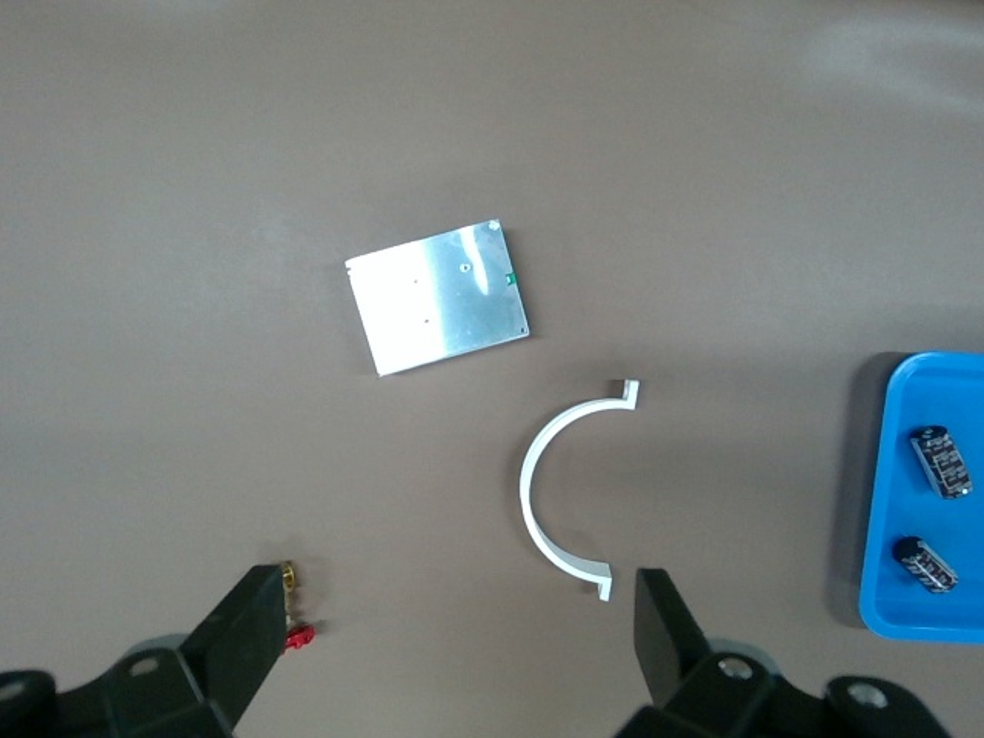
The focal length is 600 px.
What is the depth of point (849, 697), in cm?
9.5
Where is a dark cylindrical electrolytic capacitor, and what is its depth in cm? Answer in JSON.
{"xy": [910, 549], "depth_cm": 53.7}
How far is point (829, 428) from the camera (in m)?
0.549
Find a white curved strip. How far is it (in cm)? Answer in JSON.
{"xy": [589, 569], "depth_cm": 53.7}
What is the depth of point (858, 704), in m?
0.093
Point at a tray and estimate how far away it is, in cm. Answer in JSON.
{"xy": [934, 388], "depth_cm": 54.4}
